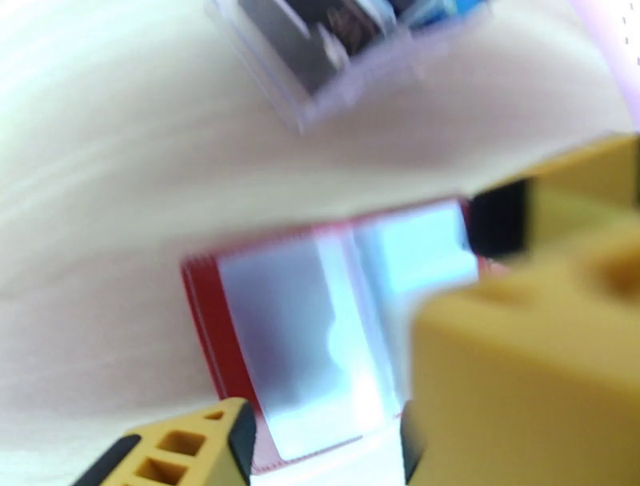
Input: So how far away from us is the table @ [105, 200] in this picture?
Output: around 13.0 cm
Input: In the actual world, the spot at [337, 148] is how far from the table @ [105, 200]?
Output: around 11.7 cm
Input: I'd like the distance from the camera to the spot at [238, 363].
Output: around 13.6 cm
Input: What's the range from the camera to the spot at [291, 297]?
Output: around 14.4 cm
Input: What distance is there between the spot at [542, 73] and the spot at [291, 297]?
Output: around 30.4 cm
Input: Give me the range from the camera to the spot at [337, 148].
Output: around 16.3 cm
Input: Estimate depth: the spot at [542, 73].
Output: around 23.0 cm
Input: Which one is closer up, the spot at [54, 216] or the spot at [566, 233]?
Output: the spot at [566, 233]
